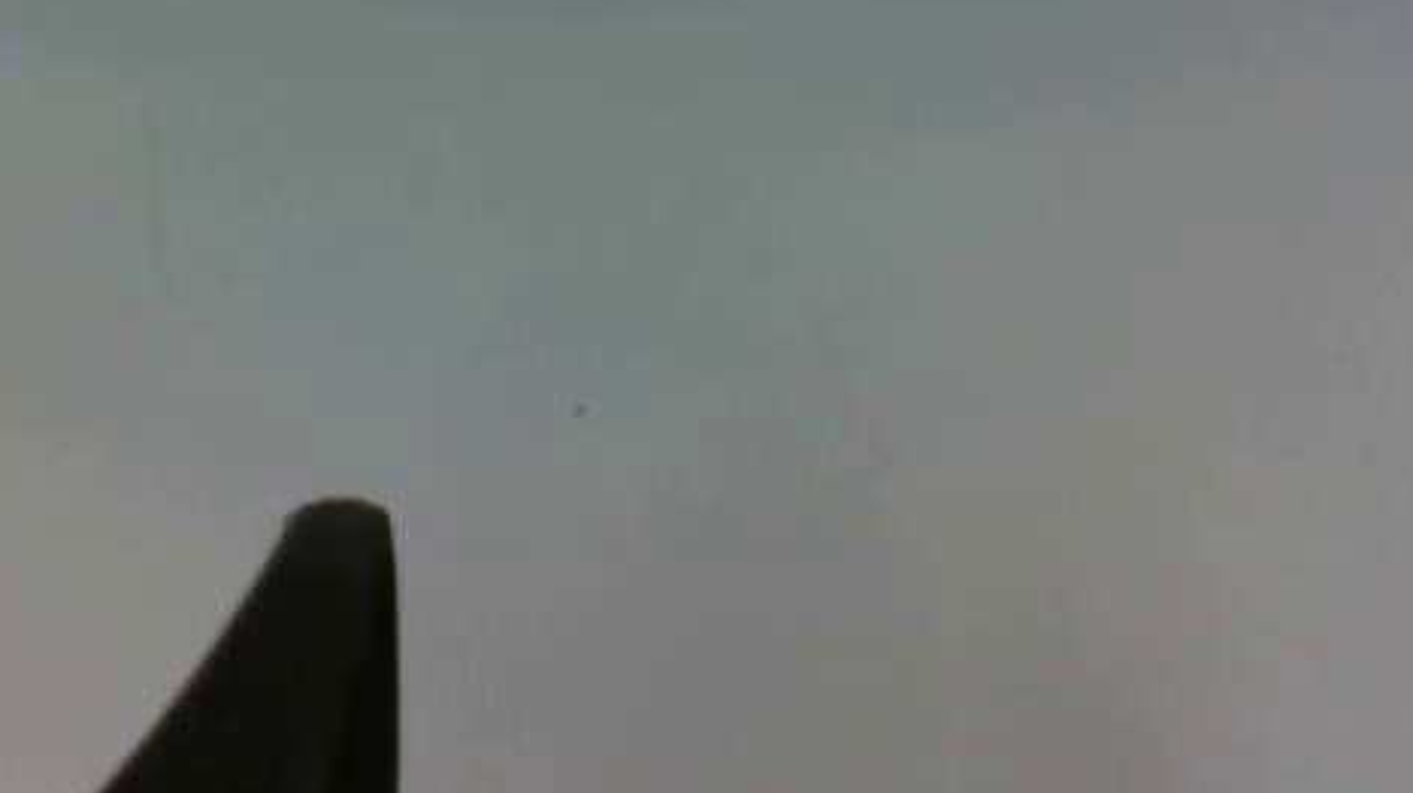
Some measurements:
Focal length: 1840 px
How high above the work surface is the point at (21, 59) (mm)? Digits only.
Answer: 0
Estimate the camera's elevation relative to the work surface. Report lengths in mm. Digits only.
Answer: 389
